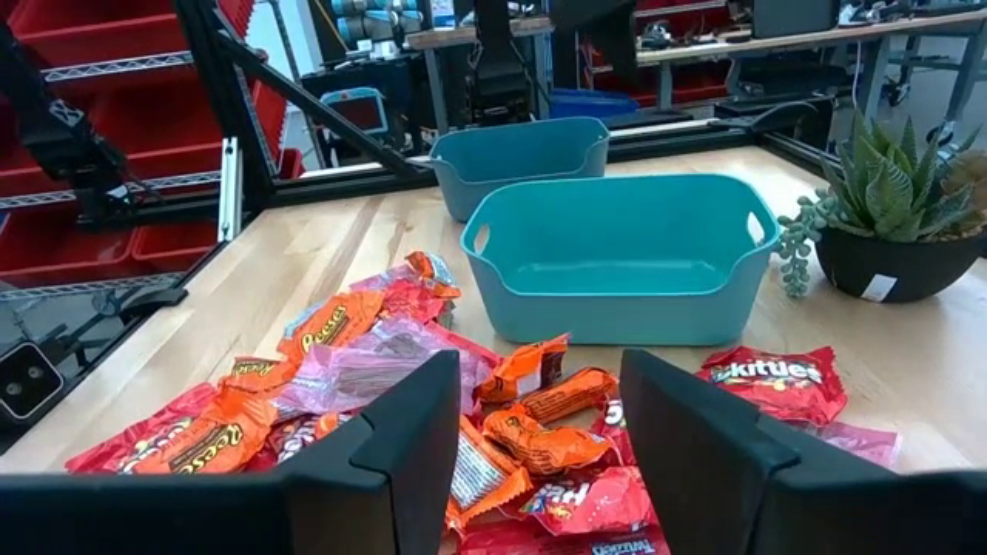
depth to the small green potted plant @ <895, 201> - 30.5 cm
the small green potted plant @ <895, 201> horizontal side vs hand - right
